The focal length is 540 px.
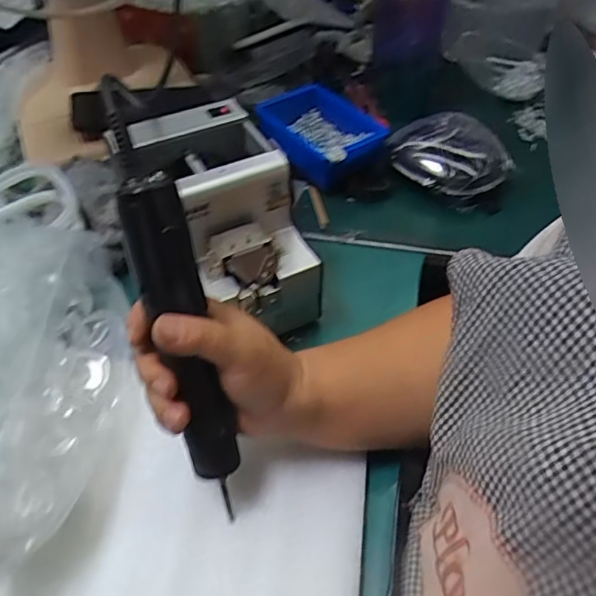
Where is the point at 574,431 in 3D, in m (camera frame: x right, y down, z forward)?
(0.118, 0.057, 0.232)

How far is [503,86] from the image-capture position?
0.81 meters

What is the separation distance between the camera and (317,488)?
40.6 cm

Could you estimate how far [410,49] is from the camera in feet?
2.64

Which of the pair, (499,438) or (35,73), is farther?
(35,73)

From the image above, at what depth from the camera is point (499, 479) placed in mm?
254

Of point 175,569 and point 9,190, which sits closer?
point 175,569

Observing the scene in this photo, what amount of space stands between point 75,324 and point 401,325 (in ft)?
0.94

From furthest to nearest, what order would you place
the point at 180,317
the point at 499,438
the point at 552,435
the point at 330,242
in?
the point at 330,242 > the point at 180,317 > the point at 499,438 > the point at 552,435

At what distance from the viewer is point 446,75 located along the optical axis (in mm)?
836

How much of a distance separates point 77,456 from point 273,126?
490 mm

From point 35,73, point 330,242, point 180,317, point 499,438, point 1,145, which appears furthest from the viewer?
point 35,73

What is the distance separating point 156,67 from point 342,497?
665mm

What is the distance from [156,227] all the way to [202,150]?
235 mm

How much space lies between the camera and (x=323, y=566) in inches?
14.93

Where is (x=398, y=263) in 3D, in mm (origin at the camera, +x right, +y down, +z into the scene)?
(108, -37, 579)

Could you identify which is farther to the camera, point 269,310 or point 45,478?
point 269,310

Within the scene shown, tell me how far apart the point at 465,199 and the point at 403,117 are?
29.0cm

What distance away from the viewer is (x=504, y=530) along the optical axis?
243mm

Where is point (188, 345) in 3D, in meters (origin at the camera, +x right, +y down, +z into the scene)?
(-0.063, 0.027, 0.312)

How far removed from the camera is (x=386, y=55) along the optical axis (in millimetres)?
797

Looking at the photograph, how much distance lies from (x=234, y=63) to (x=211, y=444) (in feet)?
2.08

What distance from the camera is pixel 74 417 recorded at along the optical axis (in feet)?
1.38
